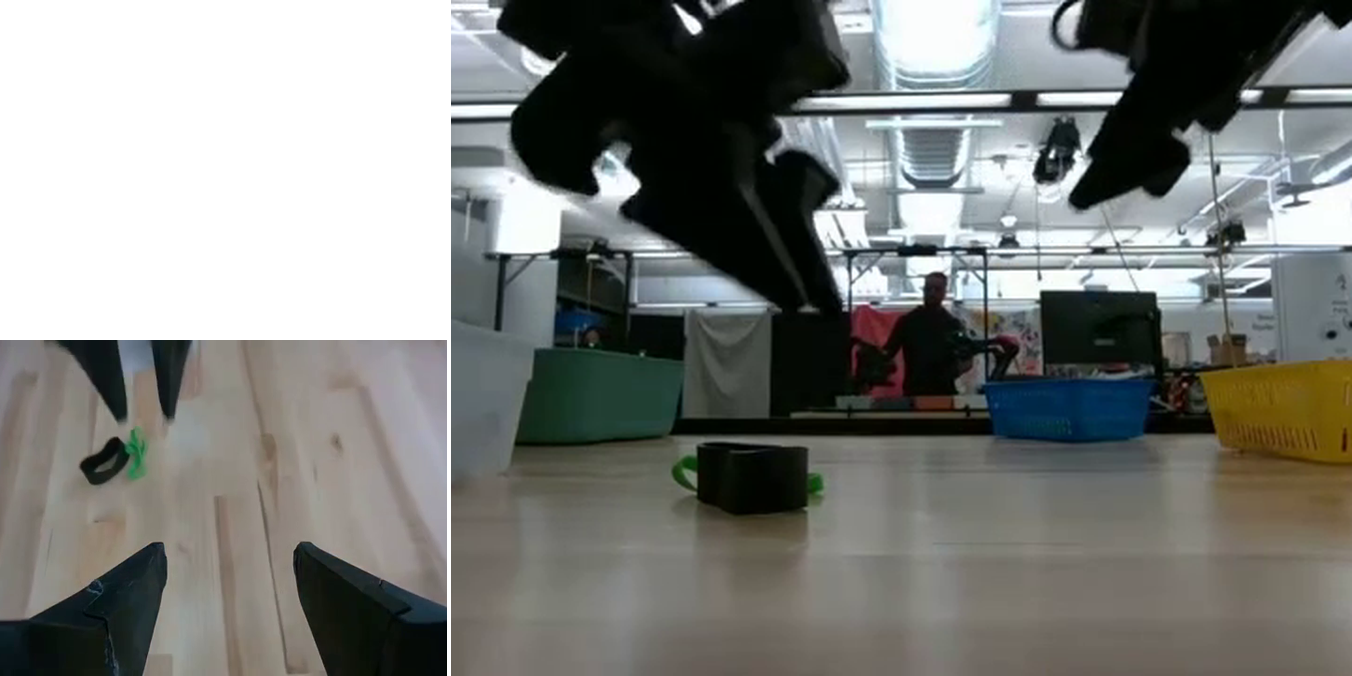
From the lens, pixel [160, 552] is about 9.7 centimeters away.
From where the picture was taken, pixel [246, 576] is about 26.1 centimeters away.
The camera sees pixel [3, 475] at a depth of 32.4 centimeters.
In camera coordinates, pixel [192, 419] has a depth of 33.3 centimeters.
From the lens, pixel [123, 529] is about 28.7 centimeters away.
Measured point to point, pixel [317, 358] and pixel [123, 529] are 28.7 centimeters apart.
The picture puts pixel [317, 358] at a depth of 35.1 centimeters.
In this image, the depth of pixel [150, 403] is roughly 34.7 centimeters.
